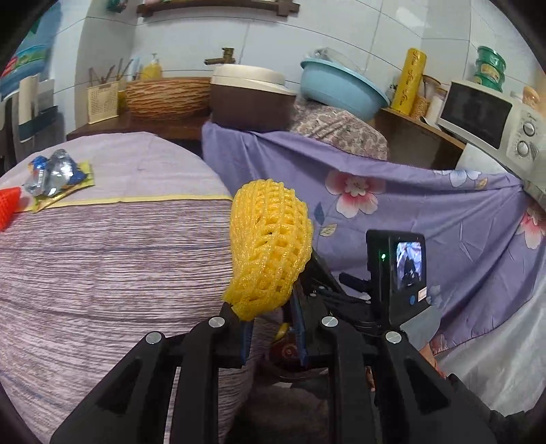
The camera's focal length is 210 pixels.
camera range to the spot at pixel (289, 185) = 55 centimetres.
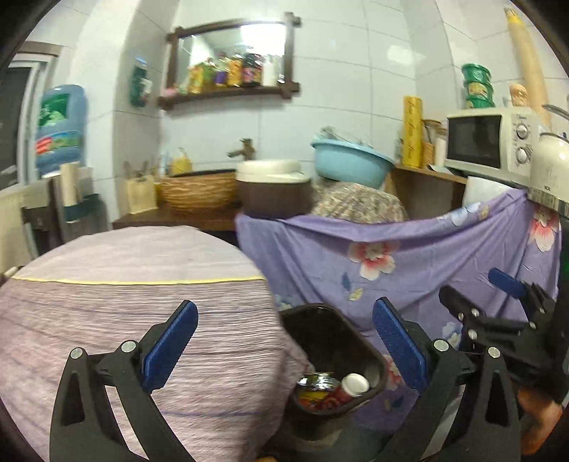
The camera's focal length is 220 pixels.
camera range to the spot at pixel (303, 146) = 105 centimetres.
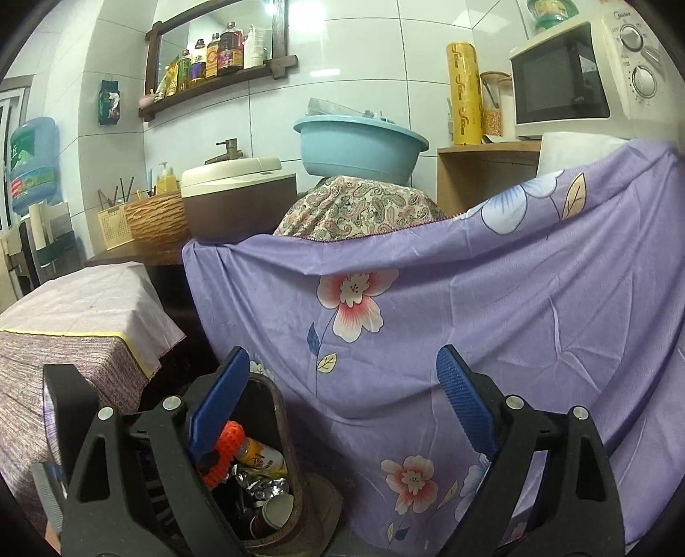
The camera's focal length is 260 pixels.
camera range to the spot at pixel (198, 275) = 55 centimetres.
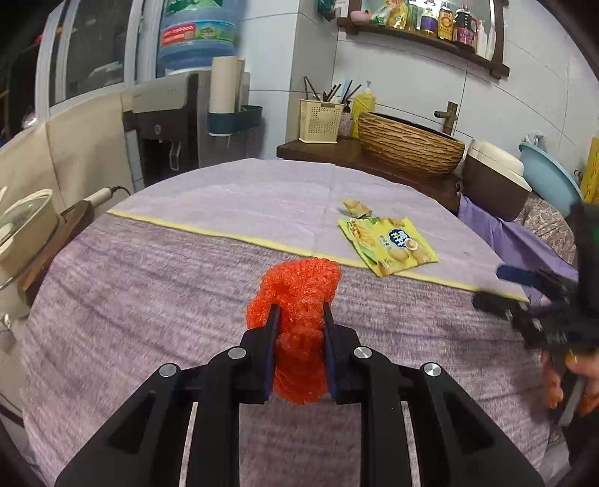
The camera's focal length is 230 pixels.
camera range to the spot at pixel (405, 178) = 56 centimetres.
